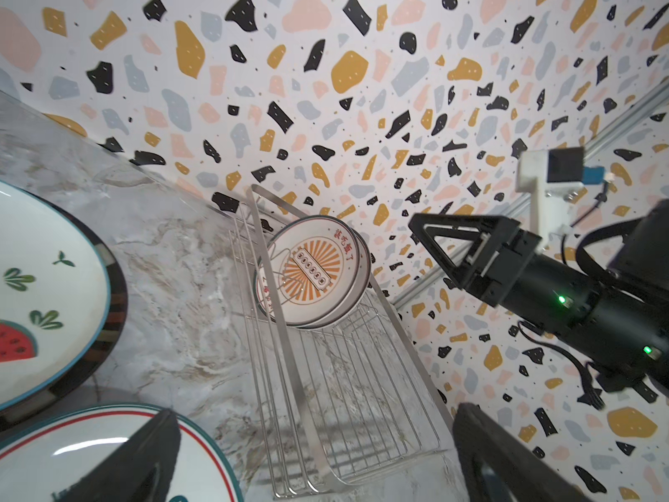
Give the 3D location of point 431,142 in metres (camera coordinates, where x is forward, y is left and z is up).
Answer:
(0.641, -0.209, 0.222)

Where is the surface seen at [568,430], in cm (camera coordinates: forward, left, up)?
(61.6, -49.4, -35.6)

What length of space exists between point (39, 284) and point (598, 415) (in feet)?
3.00

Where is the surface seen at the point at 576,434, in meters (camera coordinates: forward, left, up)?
(0.606, -0.501, -0.357)

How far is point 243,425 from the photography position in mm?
296

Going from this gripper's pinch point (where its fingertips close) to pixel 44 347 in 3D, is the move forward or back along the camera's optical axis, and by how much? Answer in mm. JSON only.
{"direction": "forward", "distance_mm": 95}

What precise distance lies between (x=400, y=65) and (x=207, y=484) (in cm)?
60.6

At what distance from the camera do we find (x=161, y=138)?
1.477ft

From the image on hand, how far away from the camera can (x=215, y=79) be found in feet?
1.40

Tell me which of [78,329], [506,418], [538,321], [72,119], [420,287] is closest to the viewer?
[78,329]

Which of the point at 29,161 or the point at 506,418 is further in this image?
the point at 506,418

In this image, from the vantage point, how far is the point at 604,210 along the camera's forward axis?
72.8 centimetres

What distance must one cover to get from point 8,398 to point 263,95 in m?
0.46

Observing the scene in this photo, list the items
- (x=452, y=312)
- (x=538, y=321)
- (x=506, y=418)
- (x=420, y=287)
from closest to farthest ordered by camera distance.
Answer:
(x=538, y=321), (x=506, y=418), (x=452, y=312), (x=420, y=287)

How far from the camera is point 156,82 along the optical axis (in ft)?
1.32

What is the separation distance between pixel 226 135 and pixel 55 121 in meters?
0.23

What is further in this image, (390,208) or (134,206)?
(390,208)

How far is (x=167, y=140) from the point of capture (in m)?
0.46

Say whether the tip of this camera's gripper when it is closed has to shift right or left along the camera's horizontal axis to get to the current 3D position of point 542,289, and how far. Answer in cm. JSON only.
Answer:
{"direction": "right", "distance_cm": 17.4}

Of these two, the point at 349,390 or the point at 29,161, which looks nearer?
the point at 29,161

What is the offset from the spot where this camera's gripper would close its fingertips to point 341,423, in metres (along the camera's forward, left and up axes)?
(0.315, -0.015, -0.184)

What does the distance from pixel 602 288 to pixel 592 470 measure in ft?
1.95

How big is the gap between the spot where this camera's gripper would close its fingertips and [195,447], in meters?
0.20

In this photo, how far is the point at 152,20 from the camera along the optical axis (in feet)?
1.19

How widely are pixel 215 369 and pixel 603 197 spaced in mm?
888

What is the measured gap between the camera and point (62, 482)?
176 mm

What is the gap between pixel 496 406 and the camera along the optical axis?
0.71 m
